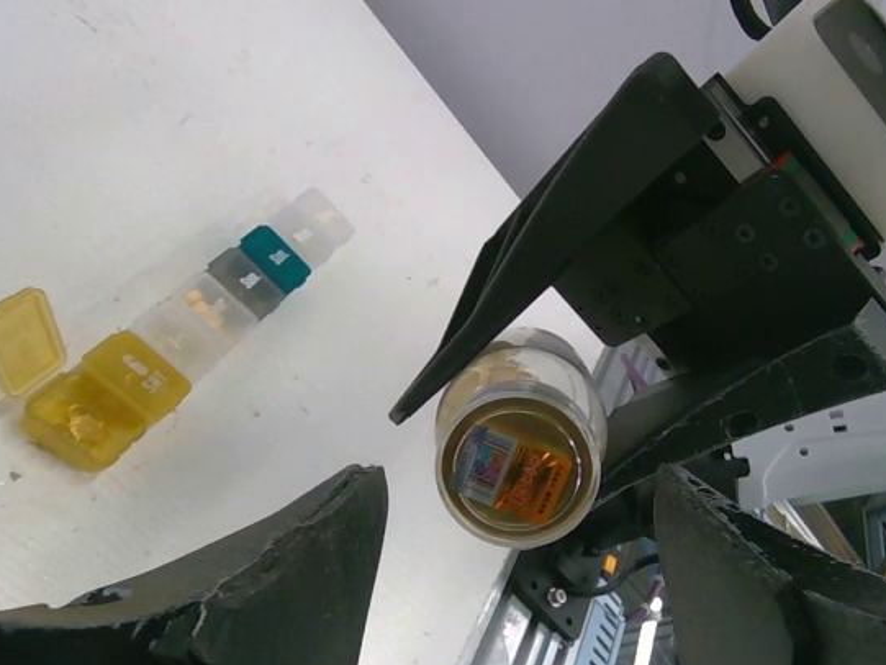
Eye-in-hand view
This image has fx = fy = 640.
the bottle located at [521, 418] depth along approach from the fingertips ... 13 mm
the yellow lid located at [27, 336] depth from viewpoint ... 250 mm
L/R of the yellow lid located at [27, 336] w.r.t. gripper ... left
sideways alignment to the bottle located at [521, 418] ... right 1 mm
